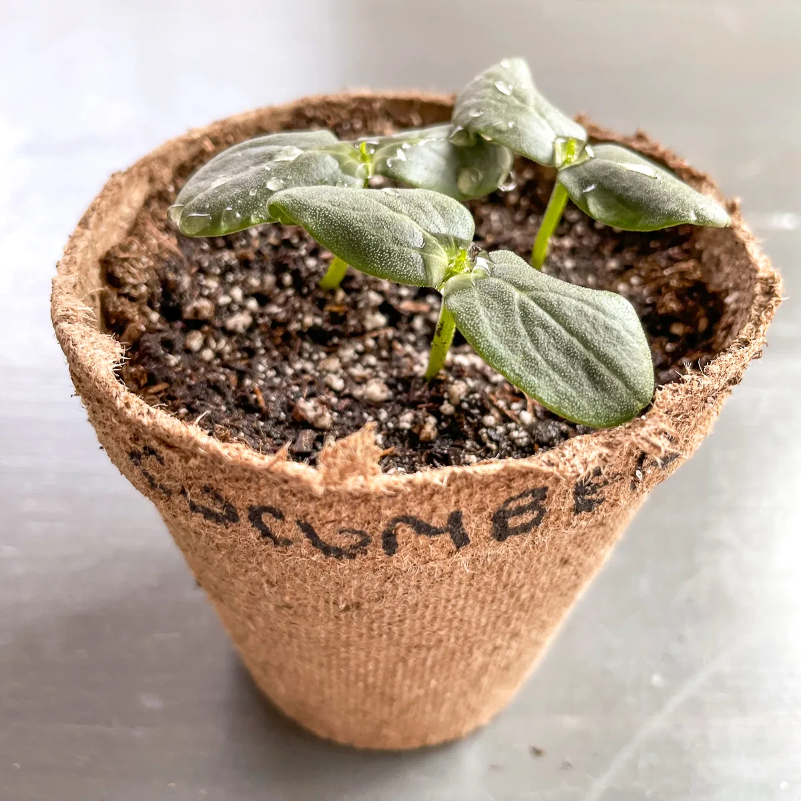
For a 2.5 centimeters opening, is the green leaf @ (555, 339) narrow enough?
yes

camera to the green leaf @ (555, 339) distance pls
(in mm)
127 millimeters

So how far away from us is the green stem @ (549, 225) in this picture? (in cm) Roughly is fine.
16 centimeters

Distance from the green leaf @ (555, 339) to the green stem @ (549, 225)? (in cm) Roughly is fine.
3 centimeters

